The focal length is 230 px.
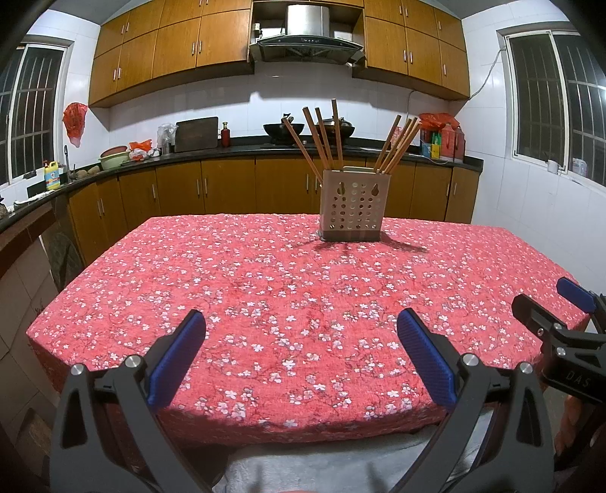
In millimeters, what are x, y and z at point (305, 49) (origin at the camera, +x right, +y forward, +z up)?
(25, 1306, 1508)

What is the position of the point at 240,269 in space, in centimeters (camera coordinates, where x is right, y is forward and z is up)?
(-9.7, 35.8, -3.5)

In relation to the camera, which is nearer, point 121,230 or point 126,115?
point 121,230

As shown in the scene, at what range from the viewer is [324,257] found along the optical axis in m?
0.404

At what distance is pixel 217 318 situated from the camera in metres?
0.258

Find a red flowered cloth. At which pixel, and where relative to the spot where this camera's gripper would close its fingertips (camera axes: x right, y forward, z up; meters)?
(265, 296), offset (-0.048, 0.170, -0.030)

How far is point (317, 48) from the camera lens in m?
1.276

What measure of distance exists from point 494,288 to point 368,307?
0.256 metres

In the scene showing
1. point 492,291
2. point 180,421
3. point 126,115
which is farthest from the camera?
point 126,115

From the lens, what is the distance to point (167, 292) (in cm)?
29.2

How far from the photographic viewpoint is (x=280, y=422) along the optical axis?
15.0 centimetres

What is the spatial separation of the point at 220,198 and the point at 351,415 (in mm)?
1560

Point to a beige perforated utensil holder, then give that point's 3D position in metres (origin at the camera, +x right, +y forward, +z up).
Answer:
(353,206), at (0.100, 0.437, 0.078)

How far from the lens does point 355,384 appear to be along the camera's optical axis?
0.603 ft

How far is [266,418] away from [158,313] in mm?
192

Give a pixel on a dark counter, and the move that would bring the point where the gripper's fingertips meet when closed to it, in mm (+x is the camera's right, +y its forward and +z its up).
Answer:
[235, 149], offset (-465, 1347, 712)

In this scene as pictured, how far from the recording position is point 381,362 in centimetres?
20.5

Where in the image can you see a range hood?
[306,43]

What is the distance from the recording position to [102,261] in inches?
13.58

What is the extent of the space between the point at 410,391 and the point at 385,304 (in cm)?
13.3

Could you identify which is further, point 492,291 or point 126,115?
point 126,115
